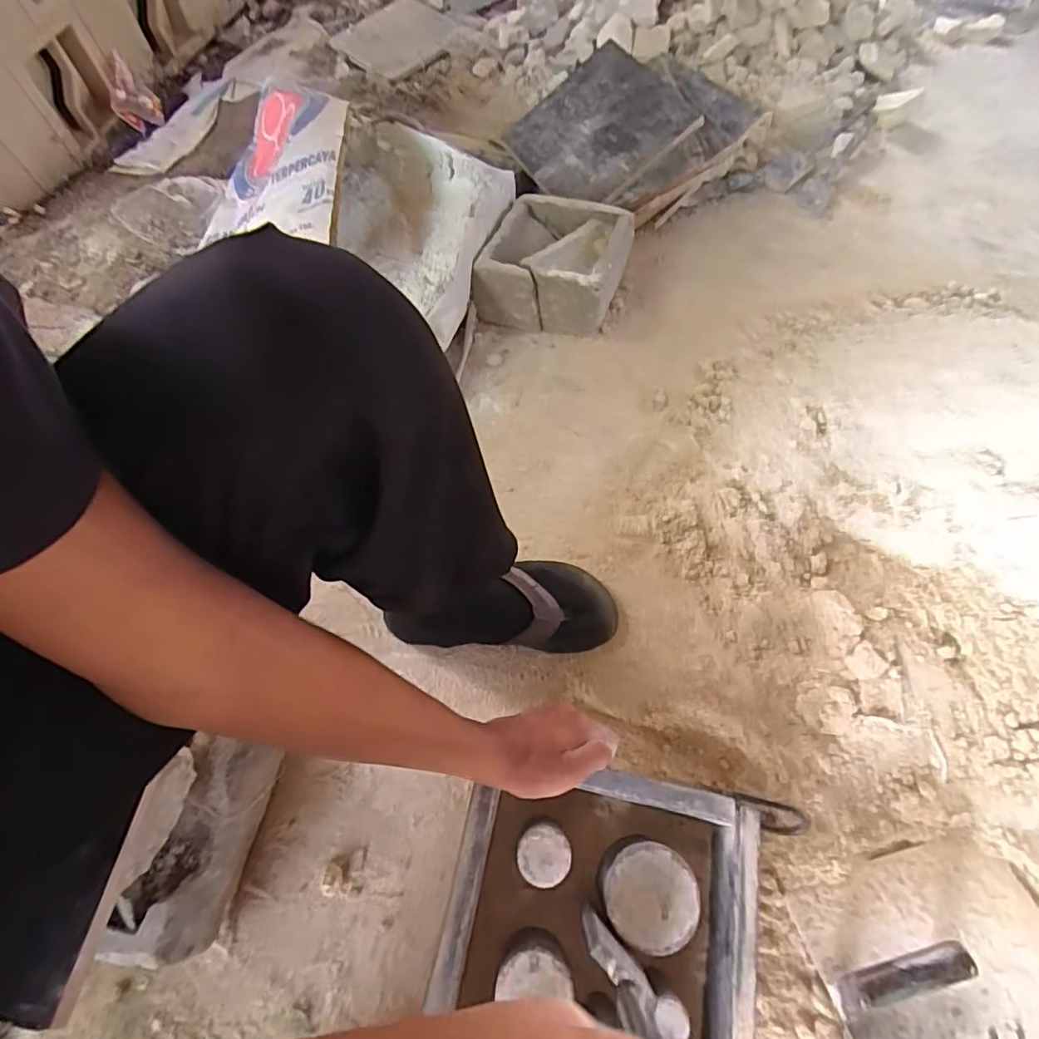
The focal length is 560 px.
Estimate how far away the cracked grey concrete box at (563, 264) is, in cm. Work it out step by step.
Opposite edges: (474, 265), (626, 264)
Actual size ≈ 23.4 cm
Size in pixels = sqrt((626 - 474)^2 + (265 - 264)^2) = 152 px
Distance from the camera = focal length * actual size / size in pixels = 560 * 23.4 / 152 = 86.2 cm
